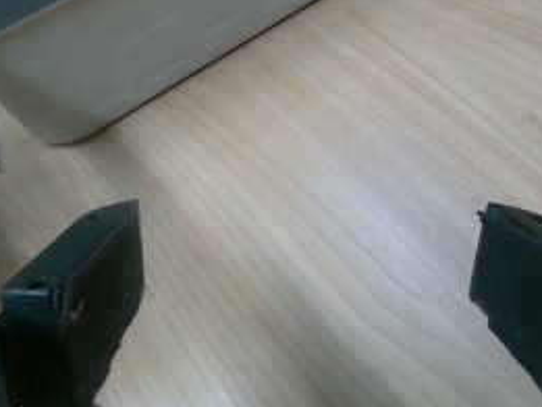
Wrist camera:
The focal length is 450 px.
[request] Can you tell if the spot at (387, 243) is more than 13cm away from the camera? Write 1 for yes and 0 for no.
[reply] 1
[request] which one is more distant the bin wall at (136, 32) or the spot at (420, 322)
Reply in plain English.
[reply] The bin wall at (136, 32) is the farther one.
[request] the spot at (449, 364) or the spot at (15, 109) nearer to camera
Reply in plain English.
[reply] Pretty sure it's the spot at (449, 364).
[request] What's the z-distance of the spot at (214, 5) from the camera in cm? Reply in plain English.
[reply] Its depth is about 22.9cm.
